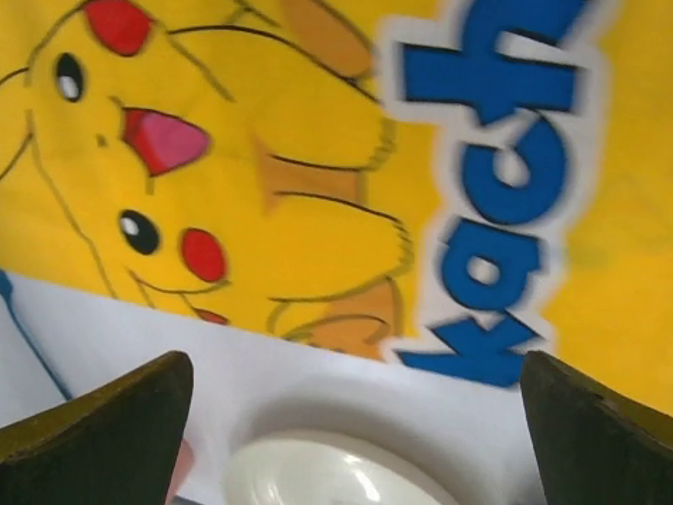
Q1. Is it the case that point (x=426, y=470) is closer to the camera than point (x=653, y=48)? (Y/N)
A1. N

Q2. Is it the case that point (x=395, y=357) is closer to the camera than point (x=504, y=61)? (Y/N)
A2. N

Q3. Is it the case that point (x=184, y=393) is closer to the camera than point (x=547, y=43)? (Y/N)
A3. Y

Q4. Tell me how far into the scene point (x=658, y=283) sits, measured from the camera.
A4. 20.9cm

